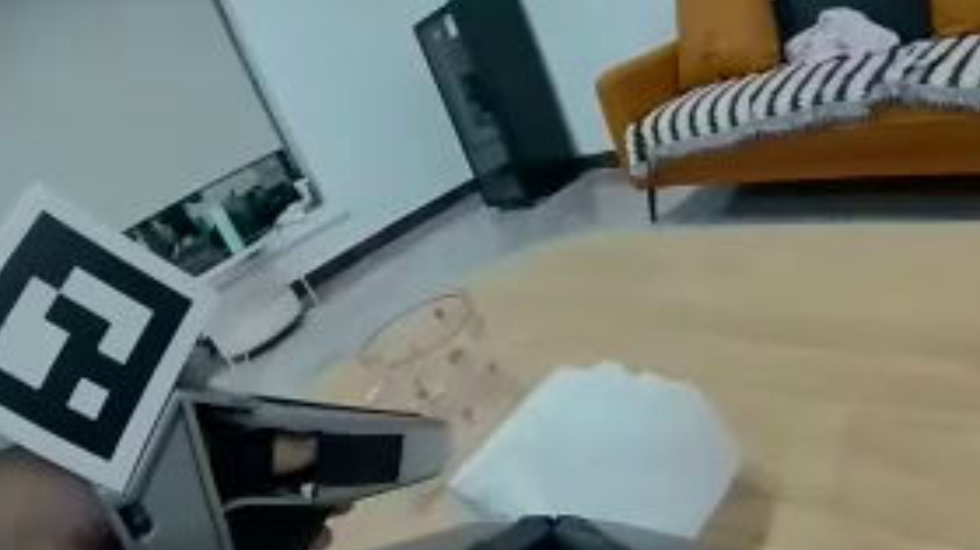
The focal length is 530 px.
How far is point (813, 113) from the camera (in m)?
1.13
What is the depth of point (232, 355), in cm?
216.1
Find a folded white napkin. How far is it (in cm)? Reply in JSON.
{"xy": [607, 446], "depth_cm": 23.2}
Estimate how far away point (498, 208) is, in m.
2.78
